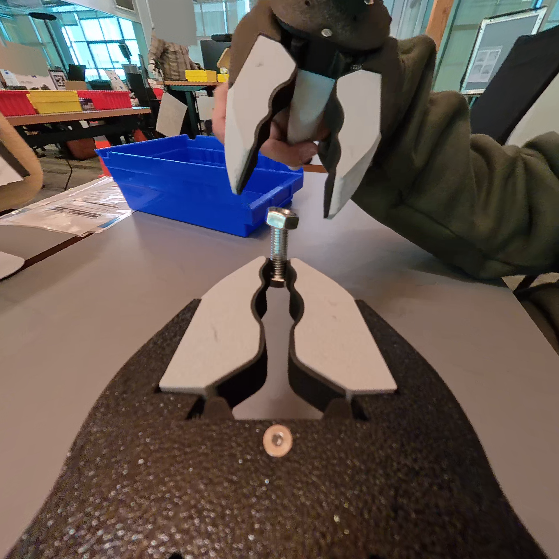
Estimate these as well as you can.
**Question:** what's the gap in depth from the silver bolt at (277, 251) to the grey table at (121, 302)
A rough figure will do.
**Answer:** Around 5 inches, I think.

**Question:** Compare the depth of the silver hex nut at (282, 218) and the surface at (339, 487); which is closer to the camera?
**Answer:** The surface at (339, 487) is closer.

**Question:** Out of the blue bin at (187, 181) and the surface at (433, 307), which is closer in?
**Answer:** It looks like the surface at (433, 307) is nearer.

